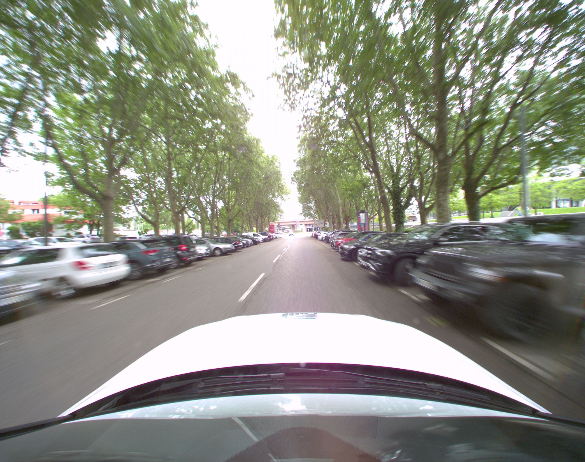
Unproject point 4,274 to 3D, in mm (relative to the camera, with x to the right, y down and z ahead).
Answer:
(-6390, 967, 4786)

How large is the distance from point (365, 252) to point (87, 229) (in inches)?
2316

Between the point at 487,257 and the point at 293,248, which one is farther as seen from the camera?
the point at 293,248

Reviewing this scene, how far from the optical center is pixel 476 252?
10.9 ft

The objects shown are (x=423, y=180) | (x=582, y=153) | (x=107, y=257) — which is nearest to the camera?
(x=107, y=257)

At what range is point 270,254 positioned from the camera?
15497 millimetres

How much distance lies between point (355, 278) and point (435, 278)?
2936mm

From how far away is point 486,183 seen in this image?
17.5 m

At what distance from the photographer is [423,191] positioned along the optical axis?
85.2 ft

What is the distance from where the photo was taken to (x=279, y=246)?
2379 cm

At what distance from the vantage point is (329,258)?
39.3 feet

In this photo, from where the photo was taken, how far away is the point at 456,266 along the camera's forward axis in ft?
11.7

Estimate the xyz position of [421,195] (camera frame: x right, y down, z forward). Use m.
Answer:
(14.86, -3.95, 25.97)

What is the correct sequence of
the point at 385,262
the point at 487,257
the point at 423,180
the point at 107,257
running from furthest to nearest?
the point at 423,180
the point at 107,257
the point at 385,262
the point at 487,257

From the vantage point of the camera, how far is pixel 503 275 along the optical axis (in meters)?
3.25

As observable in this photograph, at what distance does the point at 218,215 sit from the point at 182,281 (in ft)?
159

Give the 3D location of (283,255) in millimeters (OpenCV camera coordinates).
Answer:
(-861, 1627, 14143)

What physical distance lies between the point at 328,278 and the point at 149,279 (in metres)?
6.61

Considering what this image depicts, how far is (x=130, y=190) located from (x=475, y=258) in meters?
32.9

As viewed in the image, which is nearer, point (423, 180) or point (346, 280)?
point (346, 280)

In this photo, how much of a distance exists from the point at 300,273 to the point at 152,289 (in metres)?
4.64

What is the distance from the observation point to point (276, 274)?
7744mm
